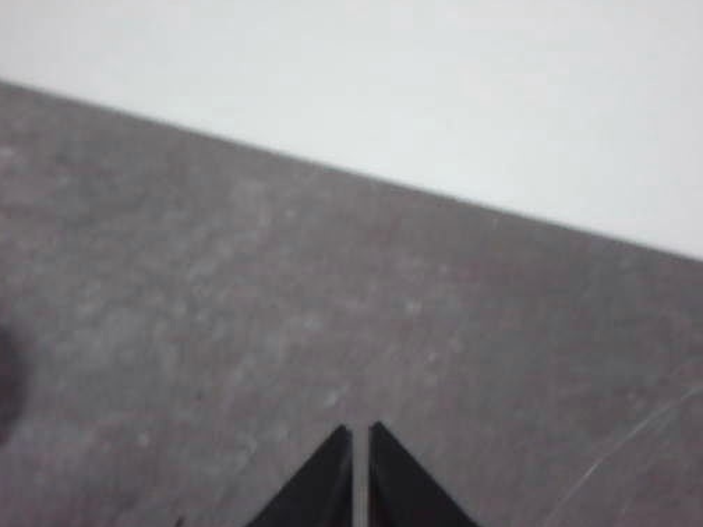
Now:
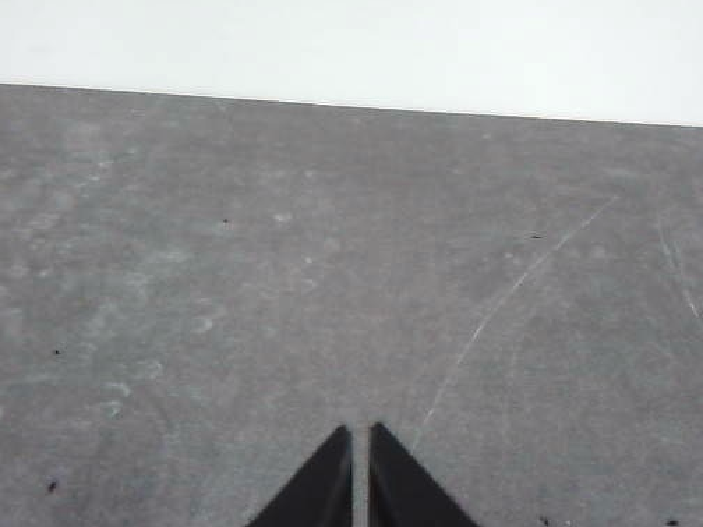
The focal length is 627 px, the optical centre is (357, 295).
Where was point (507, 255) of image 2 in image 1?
[629, 396]
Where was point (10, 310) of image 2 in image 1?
[167, 345]
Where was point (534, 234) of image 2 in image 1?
[661, 380]
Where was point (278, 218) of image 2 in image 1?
[409, 306]
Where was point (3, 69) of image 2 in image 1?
[192, 117]
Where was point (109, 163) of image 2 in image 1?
[268, 222]
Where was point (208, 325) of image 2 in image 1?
[332, 400]
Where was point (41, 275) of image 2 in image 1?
[197, 318]
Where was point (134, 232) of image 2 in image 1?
[280, 293]
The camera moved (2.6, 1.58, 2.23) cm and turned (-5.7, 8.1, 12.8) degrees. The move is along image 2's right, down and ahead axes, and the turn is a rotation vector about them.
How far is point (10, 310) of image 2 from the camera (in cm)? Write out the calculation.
Same point in image 1: (167, 345)
Lens distortion: small
Corrected for the turn = (167, 345) rotated by (5.7, -8.1, -12.8) degrees = (77, 337)
Parallax in x = 77 - 10 = 67 px
Pixels from centre = 77 - 357 = -280 px
Depth = (focal length * move right - pixels from centre * move ahead) / parallax = (627 * 2.6 - (-280) * 2.23) / 67 = (1630.2 - (-624.4)) / 67 = 2254.6 / 67 = 33.7 cm
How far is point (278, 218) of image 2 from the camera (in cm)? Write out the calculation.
Same point in image 1: (409, 306)
Lens distortion: small
Corrected for the turn = (409, 306) rotated by (5.7, -8.1, -12.8) degrees = (315, 242)
Parallax in x = 315 - 278 = 37 px
Pixels from centre = 315 - 357 = -42 px
Depth = (focal length * move right - pixels from centre * move ahead) / parallax = (627 * 2.6 - (-42) * 2.23) / 37 = (1630.2 - (-93.66)) / 37 = 1723.86 / 37 = 46.6 cm
